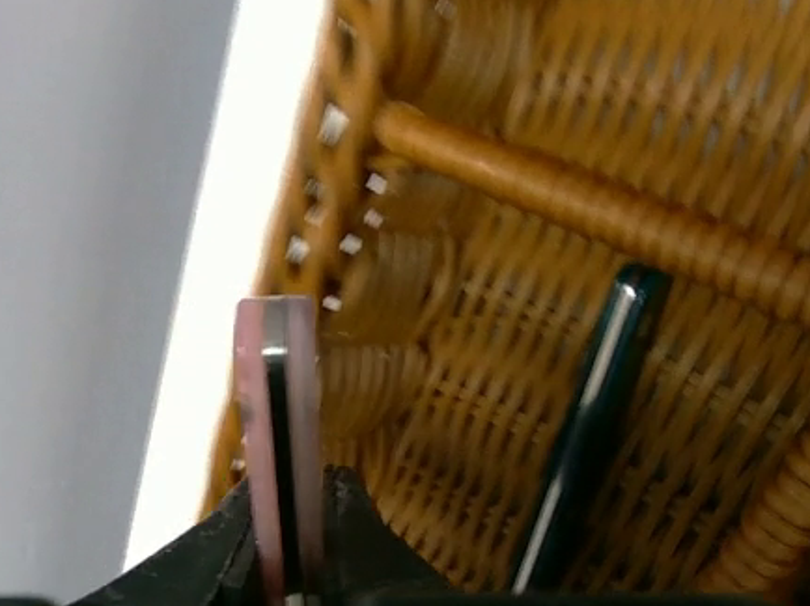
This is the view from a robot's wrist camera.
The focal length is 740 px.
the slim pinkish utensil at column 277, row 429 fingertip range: 60 millimetres
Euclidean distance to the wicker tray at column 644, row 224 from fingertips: 80 millimetres
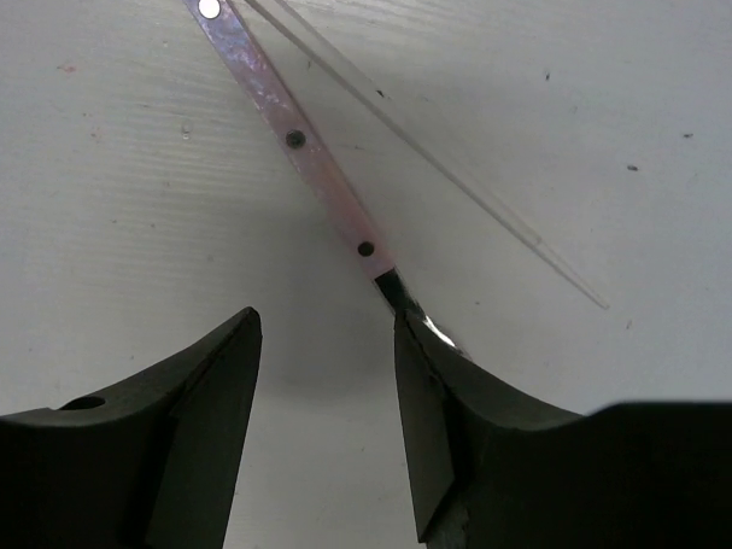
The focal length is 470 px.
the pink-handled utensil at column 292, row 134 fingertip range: 66 millimetres
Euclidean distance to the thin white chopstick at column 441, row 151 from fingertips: 75 millimetres
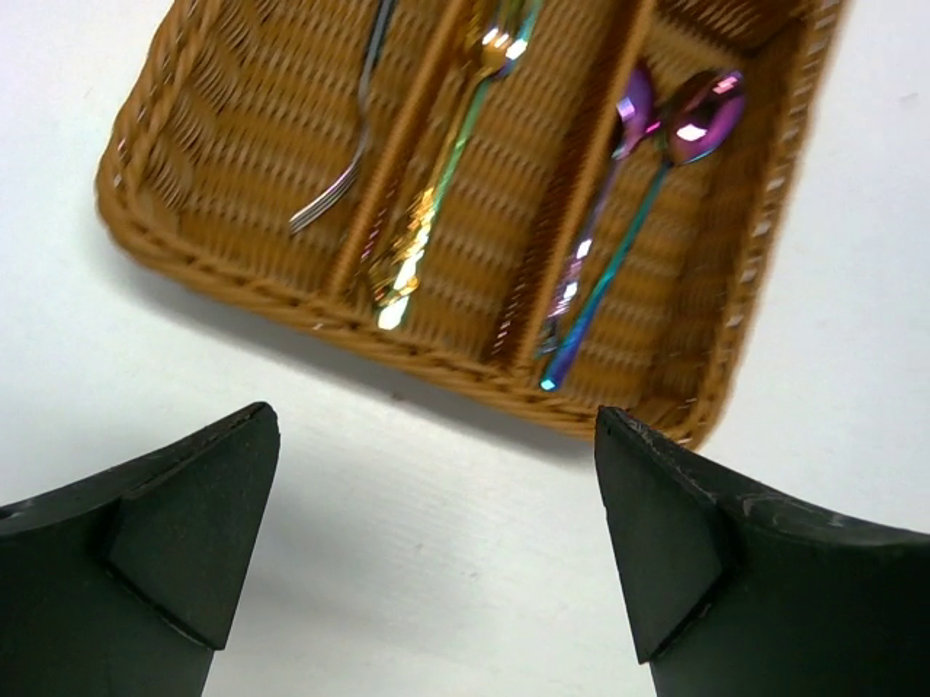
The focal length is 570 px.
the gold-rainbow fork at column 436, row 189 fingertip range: 182 millimetres
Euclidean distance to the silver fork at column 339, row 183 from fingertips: 172 millimetres
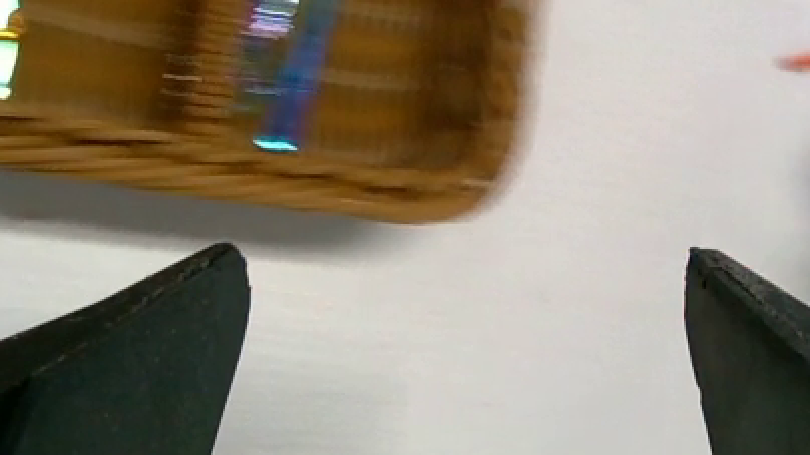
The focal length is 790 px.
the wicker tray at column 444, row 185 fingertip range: 103 millimetres
